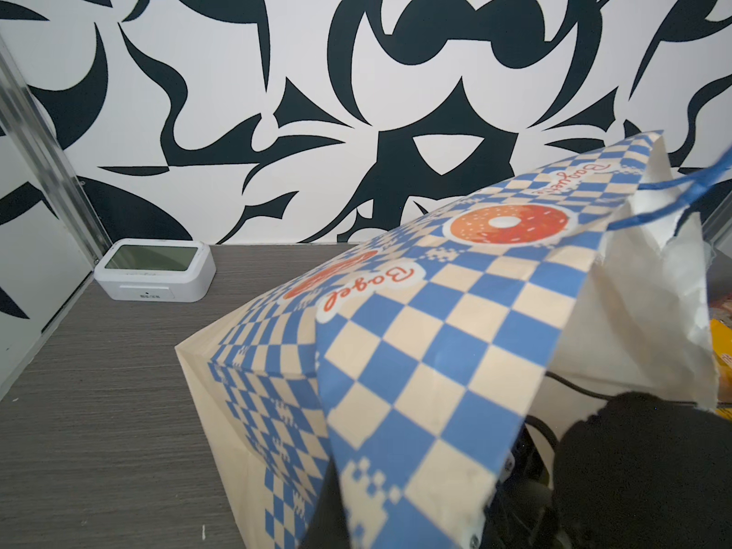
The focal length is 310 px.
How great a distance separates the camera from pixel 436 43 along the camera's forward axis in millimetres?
411

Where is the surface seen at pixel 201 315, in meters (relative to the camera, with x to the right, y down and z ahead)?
(-0.226, 0.052, 0.415)

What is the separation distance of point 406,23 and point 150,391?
0.52 metres

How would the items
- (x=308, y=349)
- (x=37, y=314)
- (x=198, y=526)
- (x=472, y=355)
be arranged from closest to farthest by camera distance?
(x=472, y=355)
(x=308, y=349)
(x=198, y=526)
(x=37, y=314)

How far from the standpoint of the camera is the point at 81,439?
29.9cm

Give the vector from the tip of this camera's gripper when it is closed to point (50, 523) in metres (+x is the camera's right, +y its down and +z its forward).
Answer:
(-0.261, 0.147, 0.160)

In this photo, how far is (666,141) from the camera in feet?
1.77

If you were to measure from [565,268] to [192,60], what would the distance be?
495 millimetres

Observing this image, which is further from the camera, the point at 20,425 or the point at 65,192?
the point at 65,192

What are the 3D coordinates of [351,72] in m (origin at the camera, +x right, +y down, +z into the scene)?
(-0.021, -0.266, 0.420)

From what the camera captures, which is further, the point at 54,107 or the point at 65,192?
the point at 65,192

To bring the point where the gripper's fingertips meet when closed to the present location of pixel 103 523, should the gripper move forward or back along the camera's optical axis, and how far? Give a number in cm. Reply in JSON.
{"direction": "forward", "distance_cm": 16.2}

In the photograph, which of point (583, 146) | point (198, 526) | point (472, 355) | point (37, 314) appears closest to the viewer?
point (472, 355)

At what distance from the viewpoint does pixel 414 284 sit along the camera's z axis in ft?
0.27

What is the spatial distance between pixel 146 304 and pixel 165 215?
0.549 ft

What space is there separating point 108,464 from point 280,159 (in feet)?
1.33

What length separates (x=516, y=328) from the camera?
2.50 inches

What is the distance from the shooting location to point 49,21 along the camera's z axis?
1.124 ft

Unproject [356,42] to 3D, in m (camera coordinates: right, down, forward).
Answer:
(-0.013, -0.291, 0.398)

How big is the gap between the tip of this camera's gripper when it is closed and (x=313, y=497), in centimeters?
3.2

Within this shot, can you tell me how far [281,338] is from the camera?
0.10 meters

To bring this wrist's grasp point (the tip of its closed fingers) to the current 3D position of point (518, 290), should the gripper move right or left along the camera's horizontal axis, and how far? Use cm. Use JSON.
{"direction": "right", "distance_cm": 3.7}

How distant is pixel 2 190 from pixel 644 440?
0.64 metres

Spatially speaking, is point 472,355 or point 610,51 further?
point 610,51

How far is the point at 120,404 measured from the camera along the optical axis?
12.78 inches

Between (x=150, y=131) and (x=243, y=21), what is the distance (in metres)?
0.20

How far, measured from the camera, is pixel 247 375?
11.3 cm
